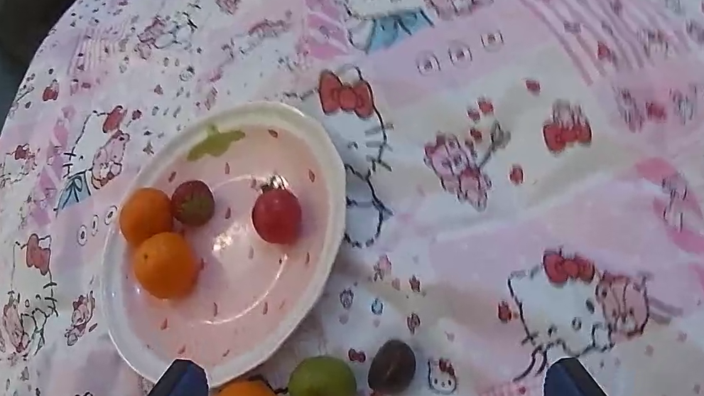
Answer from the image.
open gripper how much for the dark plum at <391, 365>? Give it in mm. 20mm
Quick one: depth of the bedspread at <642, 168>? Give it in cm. 18.8cm
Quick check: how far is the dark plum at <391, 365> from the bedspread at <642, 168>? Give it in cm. 15.7cm
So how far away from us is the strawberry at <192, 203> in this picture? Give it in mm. 279mm
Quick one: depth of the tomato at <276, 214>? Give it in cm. 25.2cm
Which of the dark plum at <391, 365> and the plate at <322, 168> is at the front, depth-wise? the dark plum
